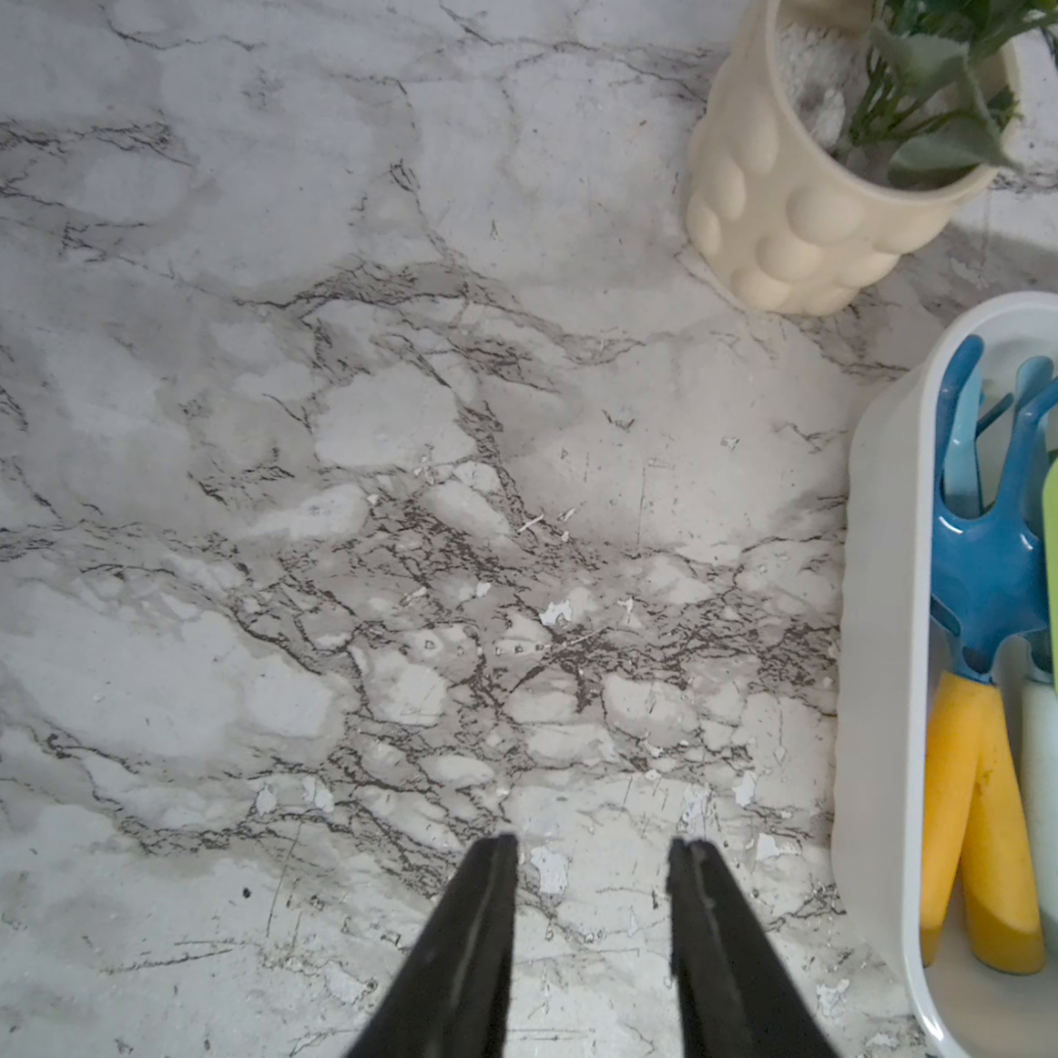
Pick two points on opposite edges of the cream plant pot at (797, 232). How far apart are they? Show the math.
True span ≈ 8.9 cm
Opposite edges: (736, 37), (894, 264)
Span in the image = √((894 − 736)² + (264 − 37)²) = 277 px
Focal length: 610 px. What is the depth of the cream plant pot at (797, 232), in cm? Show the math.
Depth = focal length × true span ÷ span in the image = 610 × 8.9 ÷ 277 = 19.6 cm
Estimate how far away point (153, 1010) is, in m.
0.21
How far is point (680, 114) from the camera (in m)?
0.27
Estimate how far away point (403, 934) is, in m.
0.22
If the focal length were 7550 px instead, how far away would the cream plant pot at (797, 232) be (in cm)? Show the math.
Depth = focal length × true span ÷ span in the image = 7550 × 8.9 ÷ 277 = 242.6 cm
